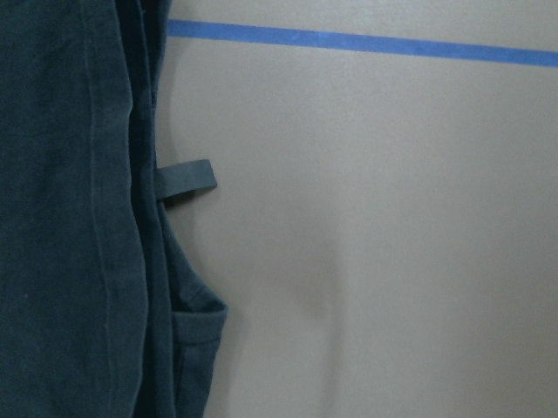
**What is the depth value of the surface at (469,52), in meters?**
The camera is 0.246 meters from the surface at (469,52).

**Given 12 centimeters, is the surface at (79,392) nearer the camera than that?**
Nope.

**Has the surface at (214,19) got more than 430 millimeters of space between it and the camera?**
Nope.

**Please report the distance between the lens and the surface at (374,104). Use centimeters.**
It's roughly 23.7 centimeters from the lens.

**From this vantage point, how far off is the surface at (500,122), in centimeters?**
Around 24.4 centimeters.

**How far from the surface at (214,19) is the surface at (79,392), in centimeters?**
About 21.3 centimeters.

